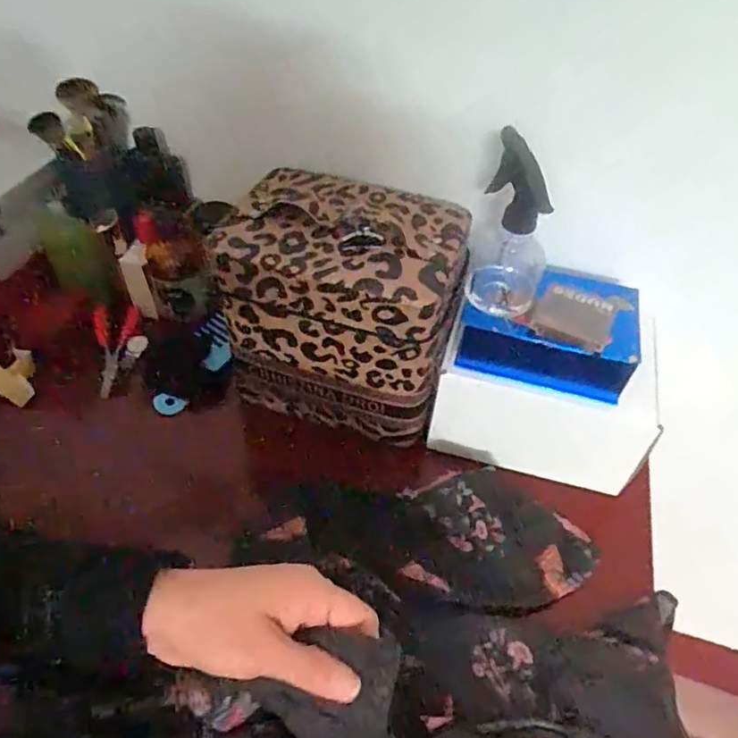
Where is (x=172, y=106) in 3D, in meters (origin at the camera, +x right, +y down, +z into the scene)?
(-0.258, -0.345, 0.768)

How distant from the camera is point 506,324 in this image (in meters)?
0.57

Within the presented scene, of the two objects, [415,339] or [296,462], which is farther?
[296,462]

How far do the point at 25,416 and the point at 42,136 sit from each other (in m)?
0.34

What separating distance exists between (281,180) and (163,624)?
48.5cm

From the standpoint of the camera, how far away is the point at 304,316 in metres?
0.57

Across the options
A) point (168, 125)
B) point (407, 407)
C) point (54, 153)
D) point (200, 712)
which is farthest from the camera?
point (168, 125)

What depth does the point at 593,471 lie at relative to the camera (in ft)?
2.12

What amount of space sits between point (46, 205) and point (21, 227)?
0.135 ft

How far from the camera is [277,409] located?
72.4cm

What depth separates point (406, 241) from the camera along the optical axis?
0.57 meters

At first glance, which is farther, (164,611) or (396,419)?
(396,419)

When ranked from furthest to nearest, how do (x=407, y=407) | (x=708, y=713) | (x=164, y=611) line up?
(x=708, y=713) > (x=407, y=407) > (x=164, y=611)

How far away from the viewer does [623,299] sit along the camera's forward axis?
60.1cm

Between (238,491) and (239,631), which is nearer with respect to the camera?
(239,631)

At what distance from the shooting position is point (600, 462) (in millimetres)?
637

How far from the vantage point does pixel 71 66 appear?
68.3cm

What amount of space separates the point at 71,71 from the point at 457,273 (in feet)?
1.72

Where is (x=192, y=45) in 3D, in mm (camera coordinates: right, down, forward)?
(-187, -343, 617)

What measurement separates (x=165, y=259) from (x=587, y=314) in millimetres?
520

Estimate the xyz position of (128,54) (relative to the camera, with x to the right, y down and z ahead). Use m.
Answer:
(-0.272, -0.355, 0.659)

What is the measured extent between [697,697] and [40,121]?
62.27 inches

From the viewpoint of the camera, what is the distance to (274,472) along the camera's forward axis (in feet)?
2.47
